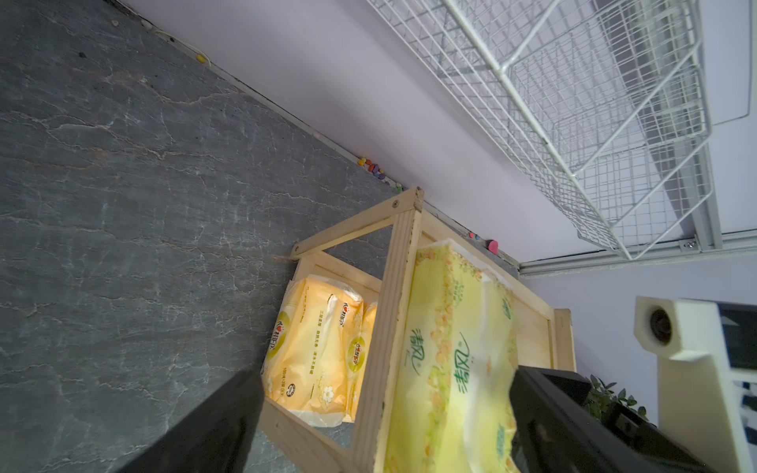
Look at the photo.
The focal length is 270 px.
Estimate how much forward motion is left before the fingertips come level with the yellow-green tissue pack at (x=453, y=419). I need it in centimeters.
2.5 cm
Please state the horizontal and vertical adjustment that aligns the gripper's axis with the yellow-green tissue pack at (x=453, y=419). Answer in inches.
1.6 in right, 2.5 in down
